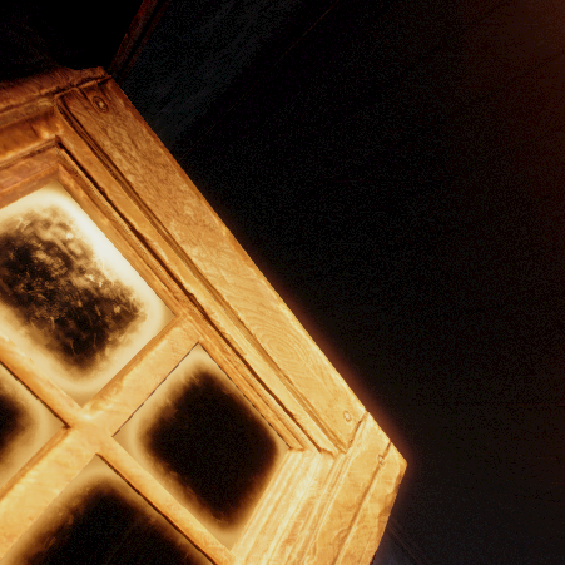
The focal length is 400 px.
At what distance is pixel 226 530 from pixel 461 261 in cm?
316

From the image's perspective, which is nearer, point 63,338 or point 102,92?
point 102,92

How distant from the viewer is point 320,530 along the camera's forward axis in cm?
101

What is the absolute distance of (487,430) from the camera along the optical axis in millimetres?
3651

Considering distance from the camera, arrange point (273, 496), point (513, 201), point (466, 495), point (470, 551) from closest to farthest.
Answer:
point (273, 496)
point (513, 201)
point (466, 495)
point (470, 551)

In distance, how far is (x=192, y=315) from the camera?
93 centimetres

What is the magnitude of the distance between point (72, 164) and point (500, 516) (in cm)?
530

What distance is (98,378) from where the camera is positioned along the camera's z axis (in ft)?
11.9

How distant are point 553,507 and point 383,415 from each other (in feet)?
5.56

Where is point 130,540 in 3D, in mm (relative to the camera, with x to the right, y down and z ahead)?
(-1359, 2304, 3520)

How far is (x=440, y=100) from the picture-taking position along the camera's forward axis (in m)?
2.23

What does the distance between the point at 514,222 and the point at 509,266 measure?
1.05 ft

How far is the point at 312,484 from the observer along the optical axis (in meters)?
1.03

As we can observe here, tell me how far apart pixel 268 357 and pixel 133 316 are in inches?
133

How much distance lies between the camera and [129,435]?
3.71 metres

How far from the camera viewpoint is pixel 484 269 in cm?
271

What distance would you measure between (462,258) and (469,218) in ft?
1.01

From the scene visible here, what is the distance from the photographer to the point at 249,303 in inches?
40.8

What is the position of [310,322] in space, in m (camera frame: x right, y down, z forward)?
(0.26, 0.40, 4.00)

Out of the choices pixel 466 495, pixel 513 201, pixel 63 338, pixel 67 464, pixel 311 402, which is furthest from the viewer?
pixel 466 495

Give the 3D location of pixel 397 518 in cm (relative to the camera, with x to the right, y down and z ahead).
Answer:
(162, 334, 571)

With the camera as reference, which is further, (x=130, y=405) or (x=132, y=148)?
(x=132, y=148)

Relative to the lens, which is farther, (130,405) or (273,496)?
(273,496)
